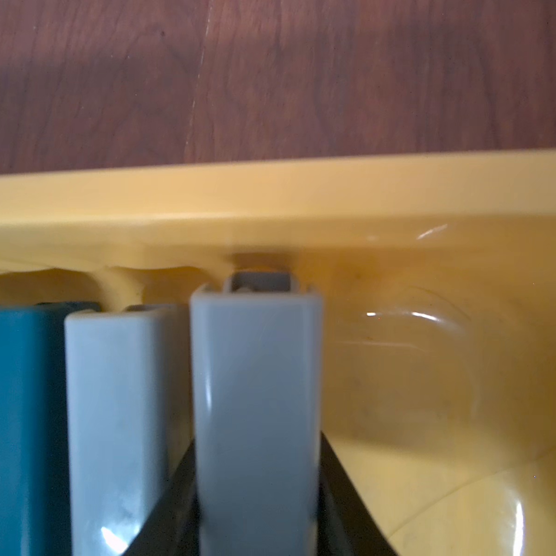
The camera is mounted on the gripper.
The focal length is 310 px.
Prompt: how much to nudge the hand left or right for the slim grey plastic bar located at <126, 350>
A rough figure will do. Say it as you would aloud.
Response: left four centimetres

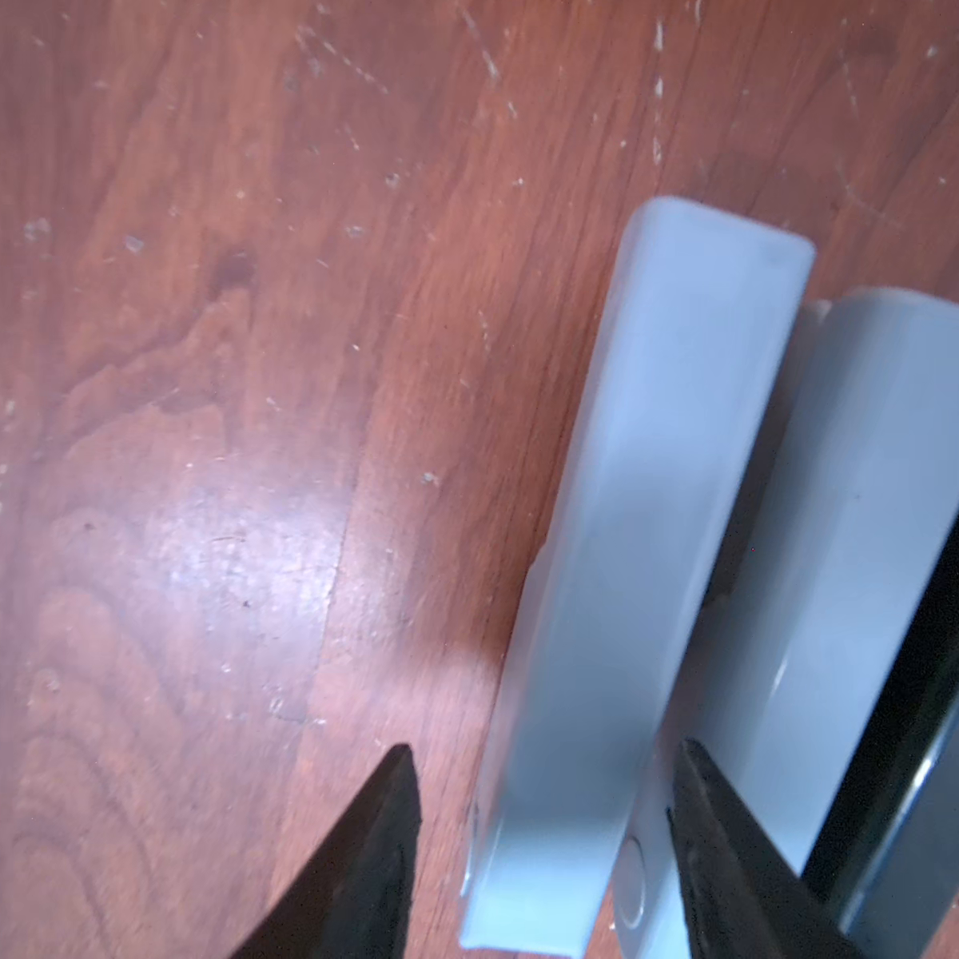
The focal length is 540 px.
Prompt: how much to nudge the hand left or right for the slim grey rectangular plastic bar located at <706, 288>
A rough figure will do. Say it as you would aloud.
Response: right two centimetres

